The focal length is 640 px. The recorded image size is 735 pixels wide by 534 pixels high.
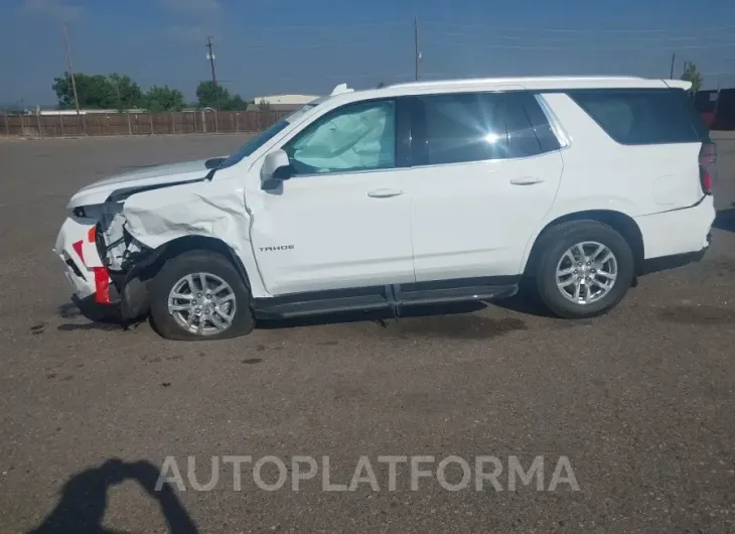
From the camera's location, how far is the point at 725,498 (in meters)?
3.01

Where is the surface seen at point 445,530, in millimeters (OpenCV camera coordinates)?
(347, 1172, 2871)

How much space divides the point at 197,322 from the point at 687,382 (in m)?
3.59

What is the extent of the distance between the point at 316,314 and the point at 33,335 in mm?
2464

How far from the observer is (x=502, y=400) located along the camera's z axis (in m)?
4.06

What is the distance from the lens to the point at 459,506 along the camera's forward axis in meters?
3.04

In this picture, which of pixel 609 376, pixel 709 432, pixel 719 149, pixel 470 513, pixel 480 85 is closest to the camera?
pixel 470 513

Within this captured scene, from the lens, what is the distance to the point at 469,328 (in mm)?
5363

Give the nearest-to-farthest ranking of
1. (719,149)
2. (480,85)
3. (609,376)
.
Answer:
1. (609,376)
2. (480,85)
3. (719,149)

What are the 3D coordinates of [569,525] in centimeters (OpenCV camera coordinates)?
(90, 115, 288)

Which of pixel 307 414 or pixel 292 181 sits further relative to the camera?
pixel 292 181

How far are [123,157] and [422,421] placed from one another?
83.3 feet

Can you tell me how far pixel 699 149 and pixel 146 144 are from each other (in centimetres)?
3650

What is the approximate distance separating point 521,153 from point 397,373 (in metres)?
2.02

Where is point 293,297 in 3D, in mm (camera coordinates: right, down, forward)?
(-582, 241, 5070)

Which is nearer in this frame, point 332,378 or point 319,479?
point 319,479

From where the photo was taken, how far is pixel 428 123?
5.07 metres

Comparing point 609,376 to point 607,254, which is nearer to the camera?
point 609,376

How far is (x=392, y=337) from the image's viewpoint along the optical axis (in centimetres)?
521

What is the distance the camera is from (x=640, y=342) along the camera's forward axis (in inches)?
194

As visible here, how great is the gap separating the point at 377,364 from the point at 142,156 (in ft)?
79.7

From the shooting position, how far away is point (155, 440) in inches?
146

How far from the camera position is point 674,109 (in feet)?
17.9
